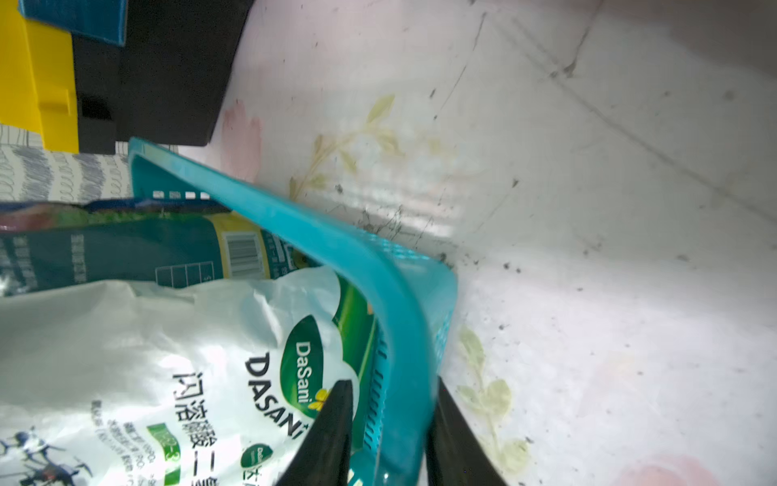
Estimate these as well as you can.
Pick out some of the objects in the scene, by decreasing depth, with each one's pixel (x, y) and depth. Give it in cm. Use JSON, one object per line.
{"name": "black box", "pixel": [167, 84], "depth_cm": 30.1}
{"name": "white plastic packet", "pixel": [106, 383], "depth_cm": 13.3}

